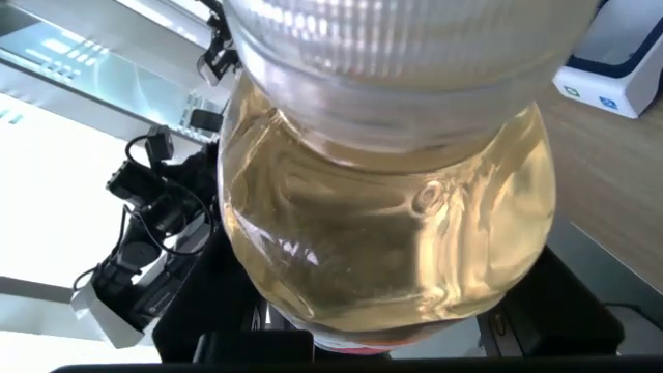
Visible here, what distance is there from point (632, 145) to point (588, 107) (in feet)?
0.24

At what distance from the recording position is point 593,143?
15.33 inches

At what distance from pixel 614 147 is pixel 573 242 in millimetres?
114

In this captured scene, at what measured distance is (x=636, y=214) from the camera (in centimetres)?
32.9

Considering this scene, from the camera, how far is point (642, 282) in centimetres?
30.7

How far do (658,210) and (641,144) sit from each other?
0.247 ft

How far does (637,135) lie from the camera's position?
1.166 feet

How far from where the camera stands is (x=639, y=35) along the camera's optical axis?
0.33m

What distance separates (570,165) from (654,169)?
0.251ft

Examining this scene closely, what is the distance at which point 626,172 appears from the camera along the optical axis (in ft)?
1.15

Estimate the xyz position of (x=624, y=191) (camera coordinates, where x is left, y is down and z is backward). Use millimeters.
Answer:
(-302, 6, -345)

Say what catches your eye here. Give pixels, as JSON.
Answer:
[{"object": "bottle", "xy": [390, 197]}]

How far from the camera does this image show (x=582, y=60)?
376 millimetres

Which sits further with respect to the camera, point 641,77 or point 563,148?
point 563,148

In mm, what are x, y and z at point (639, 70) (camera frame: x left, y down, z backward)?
(-294, -108, -319)

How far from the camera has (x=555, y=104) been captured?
1.463 feet

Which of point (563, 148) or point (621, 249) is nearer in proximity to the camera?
point (621, 249)
